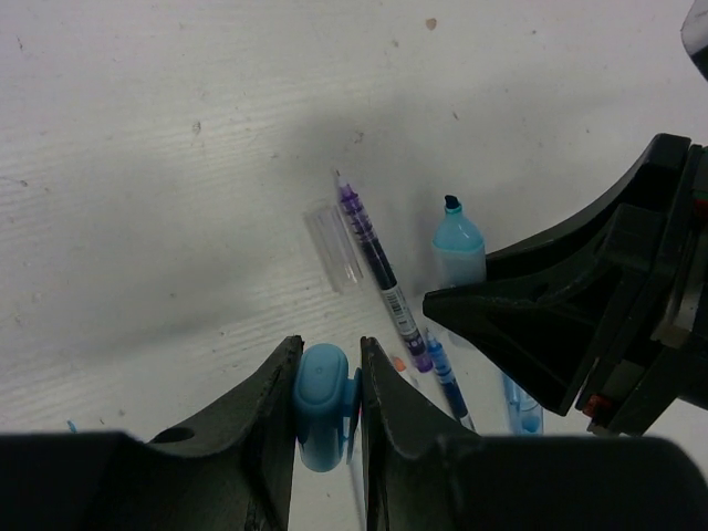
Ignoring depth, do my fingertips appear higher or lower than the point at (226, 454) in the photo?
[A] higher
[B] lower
A
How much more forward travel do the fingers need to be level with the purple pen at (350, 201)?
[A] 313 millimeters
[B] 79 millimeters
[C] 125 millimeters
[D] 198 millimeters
B
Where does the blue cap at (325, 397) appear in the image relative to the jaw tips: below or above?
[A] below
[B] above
A
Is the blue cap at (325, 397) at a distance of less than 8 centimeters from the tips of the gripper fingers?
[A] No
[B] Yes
B
